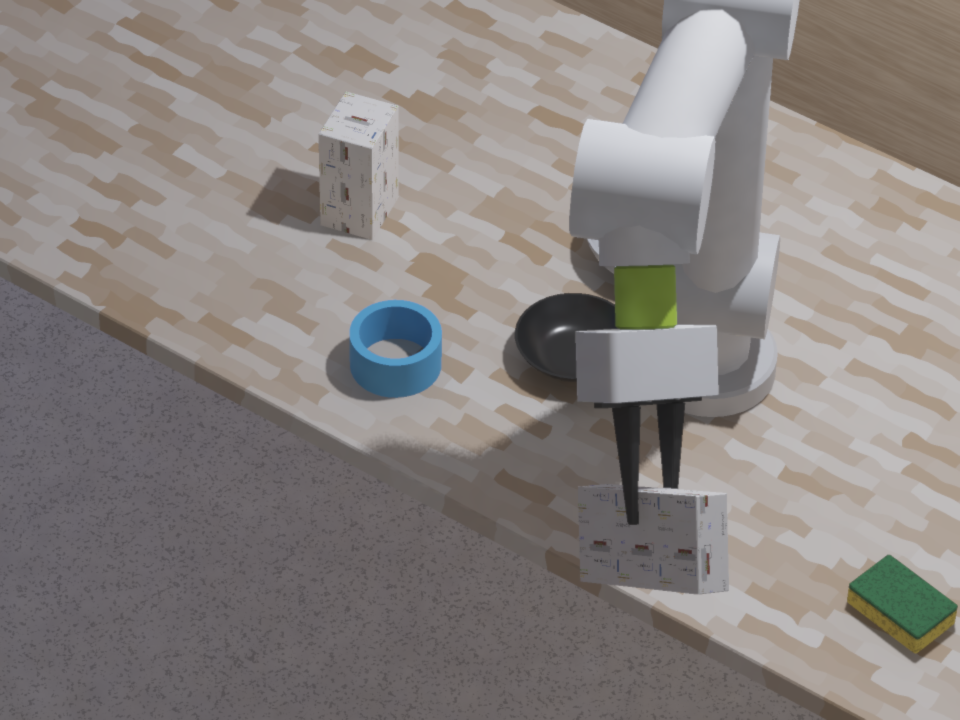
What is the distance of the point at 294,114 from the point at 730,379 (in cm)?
64.2

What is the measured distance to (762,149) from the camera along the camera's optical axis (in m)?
3.429

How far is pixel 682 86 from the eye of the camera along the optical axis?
3.205 meters

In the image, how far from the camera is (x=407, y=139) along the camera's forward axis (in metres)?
3.977

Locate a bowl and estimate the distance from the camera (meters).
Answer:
(557, 328), 3.764 meters

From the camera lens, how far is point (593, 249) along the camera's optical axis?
3.794 m

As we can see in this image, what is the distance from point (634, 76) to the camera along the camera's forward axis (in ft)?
13.308

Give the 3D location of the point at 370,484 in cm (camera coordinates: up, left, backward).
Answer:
(-16.5, 14.5, -472.5)

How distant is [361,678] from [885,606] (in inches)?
45.97

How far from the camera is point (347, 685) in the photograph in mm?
4487

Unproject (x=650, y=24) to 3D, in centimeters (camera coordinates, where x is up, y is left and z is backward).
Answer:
(41.4, -21.0, -440.6)

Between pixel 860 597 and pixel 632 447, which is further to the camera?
pixel 860 597

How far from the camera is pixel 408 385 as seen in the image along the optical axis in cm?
368.9

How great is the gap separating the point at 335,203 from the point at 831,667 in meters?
0.784

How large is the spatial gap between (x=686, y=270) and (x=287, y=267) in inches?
19.03

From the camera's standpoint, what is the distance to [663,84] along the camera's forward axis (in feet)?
10.531

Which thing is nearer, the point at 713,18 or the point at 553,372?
the point at 713,18

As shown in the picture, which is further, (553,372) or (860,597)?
(553,372)
